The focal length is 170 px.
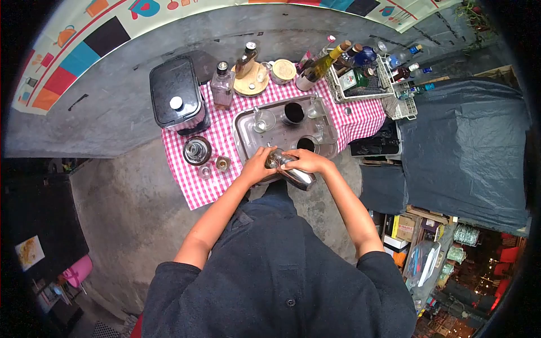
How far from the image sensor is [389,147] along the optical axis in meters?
1.081

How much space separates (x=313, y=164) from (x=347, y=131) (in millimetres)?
439

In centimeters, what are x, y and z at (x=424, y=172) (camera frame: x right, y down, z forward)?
(110.0, 1.8, 88.2)

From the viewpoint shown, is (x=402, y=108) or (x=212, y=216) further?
(x=402, y=108)

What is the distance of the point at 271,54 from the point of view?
1.997 feet

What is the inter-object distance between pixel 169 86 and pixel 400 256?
1.890 metres

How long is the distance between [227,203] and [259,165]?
155 mm

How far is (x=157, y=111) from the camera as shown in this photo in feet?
1.188

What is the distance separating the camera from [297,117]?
62.1cm

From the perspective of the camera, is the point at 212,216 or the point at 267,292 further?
the point at 212,216

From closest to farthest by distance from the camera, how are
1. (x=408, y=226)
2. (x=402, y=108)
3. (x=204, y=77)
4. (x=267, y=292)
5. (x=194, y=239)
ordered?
(x=267, y=292) → (x=194, y=239) → (x=204, y=77) → (x=402, y=108) → (x=408, y=226)

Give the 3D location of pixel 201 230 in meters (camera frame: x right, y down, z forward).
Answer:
(-0.166, 0.144, 0.370)

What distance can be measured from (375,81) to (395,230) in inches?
47.81

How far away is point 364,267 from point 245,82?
677 mm

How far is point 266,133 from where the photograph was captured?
0.683 m

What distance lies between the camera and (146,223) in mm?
1180

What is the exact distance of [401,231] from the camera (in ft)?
3.567

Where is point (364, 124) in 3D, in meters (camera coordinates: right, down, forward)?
(0.472, -0.229, 0.772)

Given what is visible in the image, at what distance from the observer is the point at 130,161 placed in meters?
1.109

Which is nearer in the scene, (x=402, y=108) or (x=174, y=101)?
(x=174, y=101)

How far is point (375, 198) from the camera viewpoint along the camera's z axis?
1.432 m

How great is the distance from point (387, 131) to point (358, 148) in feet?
1.293

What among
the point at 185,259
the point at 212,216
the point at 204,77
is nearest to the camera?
the point at 185,259
